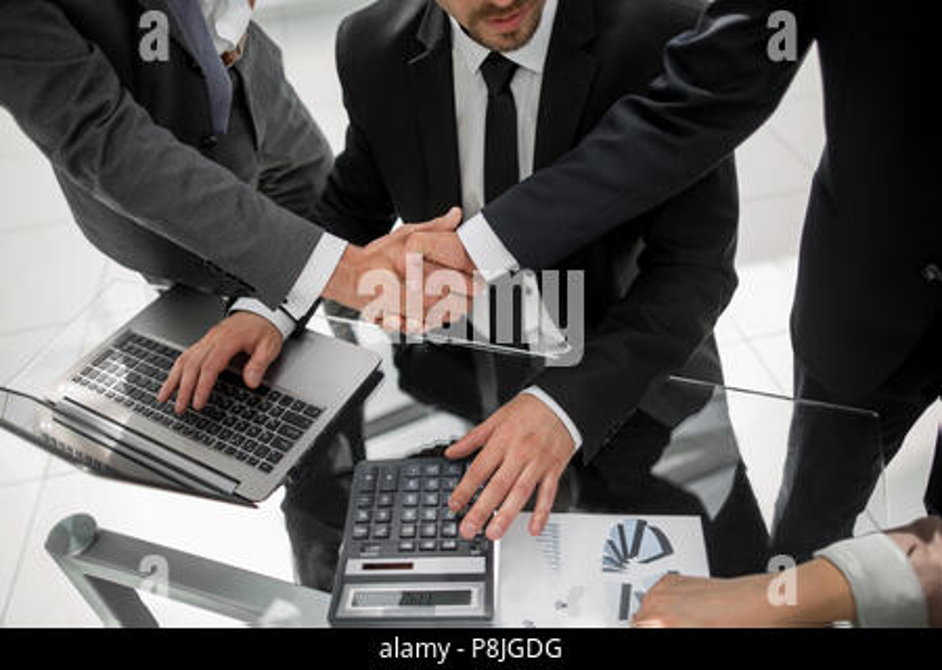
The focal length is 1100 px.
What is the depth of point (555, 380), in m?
1.188
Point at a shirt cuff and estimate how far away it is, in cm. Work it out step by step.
Location: (880, 583)
Opposite edges: (844, 541), (920, 627)
Apparent size = √((920 - 844)² + (627 - 541)²) = 115 px
Physical size ≈ 9.9 cm
Distance = focal length × physical size / apparent size = 1100 × 9.9 / 115 = 94.7 cm
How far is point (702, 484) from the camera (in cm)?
116.1
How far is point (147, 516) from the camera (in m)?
1.178
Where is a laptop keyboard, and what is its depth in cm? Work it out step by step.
Location: (222, 413)
Opposite edges: (88, 365), (300, 438)
Apparent size = √((300 - 88)² + (438 - 365)²) = 224 px
Physical size ≈ 24.8 cm
Distance = focal length × physical size / apparent size = 1100 × 24.8 / 224 = 121.8 cm
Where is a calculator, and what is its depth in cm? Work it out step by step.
Location: (411, 551)
Opposite edges: (388, 461), (428, 624)
Apparent size = √((428 - 388)² + (624 - 461)²) = 168 px
Physical size ≈ 16.4 cm
Distance = focal length × physical size / apparent size = 1100 × 16.4 / 168 = 107.4 cm
